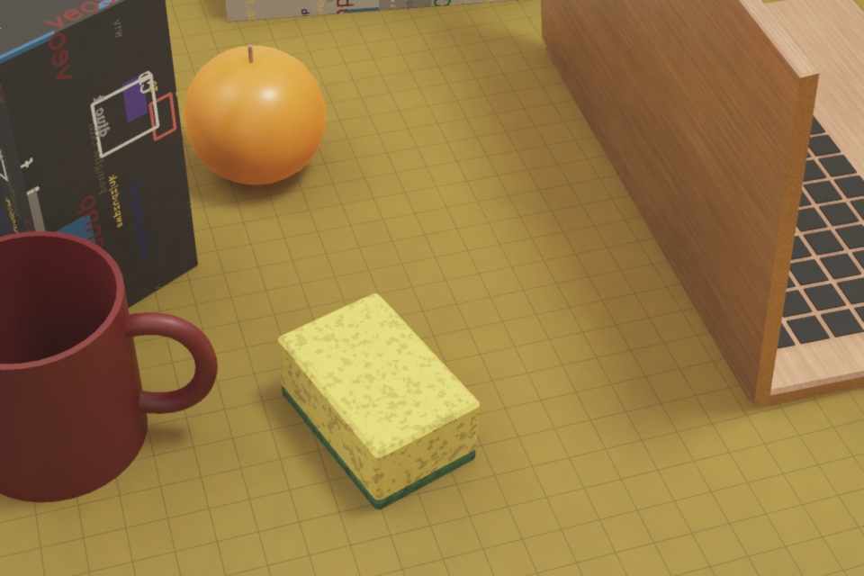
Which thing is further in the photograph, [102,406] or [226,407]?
[226,407]

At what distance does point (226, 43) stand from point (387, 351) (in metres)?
0.322

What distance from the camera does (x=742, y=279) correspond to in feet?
2.081

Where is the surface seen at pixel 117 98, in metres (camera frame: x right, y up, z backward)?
(-0.142, 0.085, -0.623)

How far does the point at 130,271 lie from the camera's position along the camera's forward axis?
68.9 cm

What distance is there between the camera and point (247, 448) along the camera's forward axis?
64.1cm

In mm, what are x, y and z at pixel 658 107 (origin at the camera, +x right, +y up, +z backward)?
(113, 90, -689)

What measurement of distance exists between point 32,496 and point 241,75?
0.817 feet

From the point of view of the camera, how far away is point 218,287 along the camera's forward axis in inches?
28.21

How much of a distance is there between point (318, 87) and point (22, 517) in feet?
0.929

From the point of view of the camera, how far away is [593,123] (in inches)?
31.87

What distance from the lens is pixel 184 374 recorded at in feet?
2.207

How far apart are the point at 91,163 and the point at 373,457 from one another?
18.8 cm

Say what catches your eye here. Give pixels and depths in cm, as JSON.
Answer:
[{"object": "mug", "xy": [86, 386], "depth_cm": 57.8}, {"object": "laptop", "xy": [738, 166], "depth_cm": 60.5}]

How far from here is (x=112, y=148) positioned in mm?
636

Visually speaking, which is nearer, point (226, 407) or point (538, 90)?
point (226, 407)

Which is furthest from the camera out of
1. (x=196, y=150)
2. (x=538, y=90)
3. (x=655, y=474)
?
(x=538, y=90)

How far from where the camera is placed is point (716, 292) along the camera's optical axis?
2.210ft
